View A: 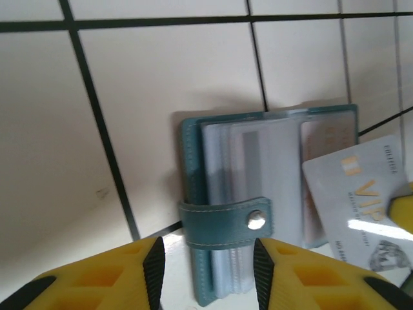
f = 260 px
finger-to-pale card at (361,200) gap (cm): 12.0
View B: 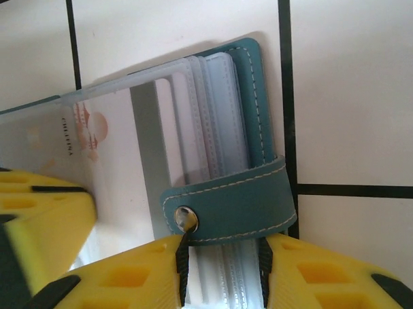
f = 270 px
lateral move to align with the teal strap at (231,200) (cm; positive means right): 0.2
